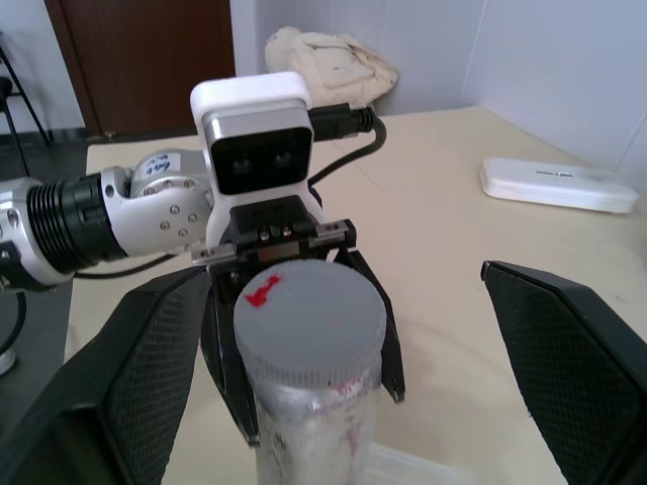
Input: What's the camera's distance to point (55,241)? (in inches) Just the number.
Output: 9.2
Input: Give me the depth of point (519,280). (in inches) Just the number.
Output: 3.4
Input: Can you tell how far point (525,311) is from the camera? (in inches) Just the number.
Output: 3.3
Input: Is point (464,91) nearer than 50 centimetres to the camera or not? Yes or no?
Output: No.
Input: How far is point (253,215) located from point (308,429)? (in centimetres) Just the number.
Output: 10.1
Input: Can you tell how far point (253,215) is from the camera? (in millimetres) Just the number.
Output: 190
